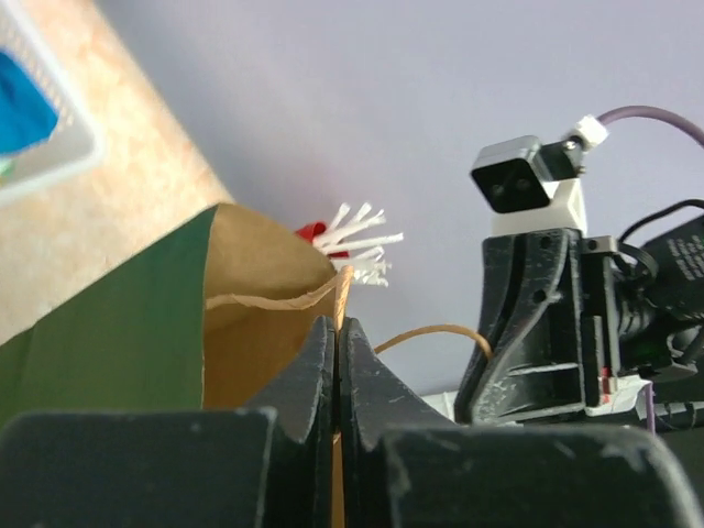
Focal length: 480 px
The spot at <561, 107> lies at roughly 0.698 m from the camera.
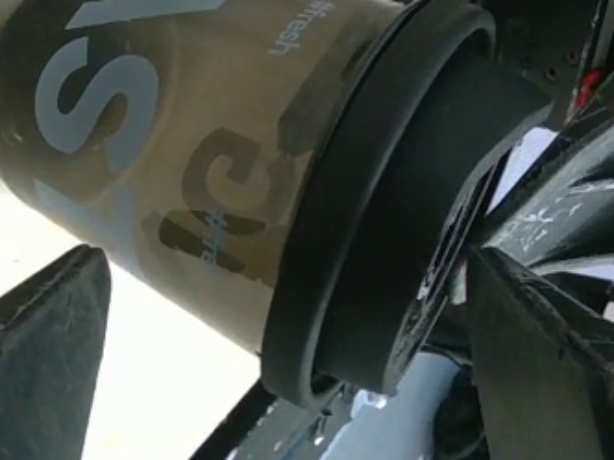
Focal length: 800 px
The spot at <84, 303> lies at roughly 0.134 m from the camera.
